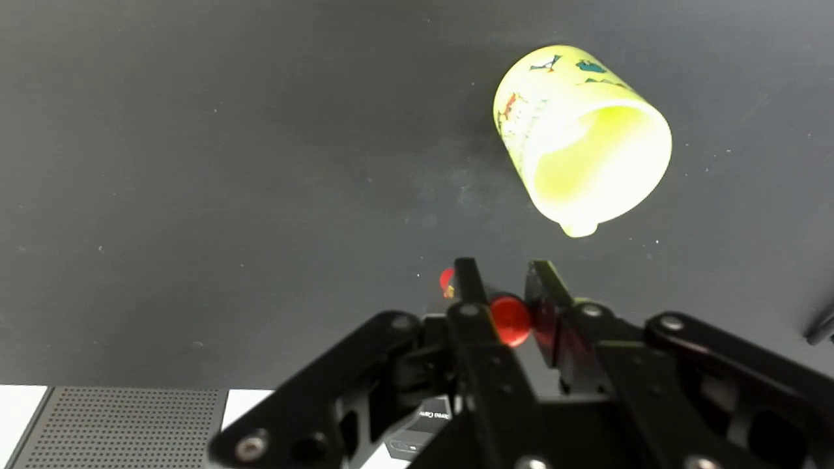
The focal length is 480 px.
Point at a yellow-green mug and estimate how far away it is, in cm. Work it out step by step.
Pixel: (586, 135)
Edge pixels: (502, 78), (643, 199)
Span in the image = sqrt((643 - 502)^2 + (199 - 78)^2) = 186 px
Actual span ≈ 12.6 cm
Depth = focal length * actual span / span in the image = 480 * 12.6 / 186 = 32.5 cm
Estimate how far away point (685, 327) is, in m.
0.117
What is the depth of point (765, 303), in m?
0.561
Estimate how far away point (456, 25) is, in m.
0.319
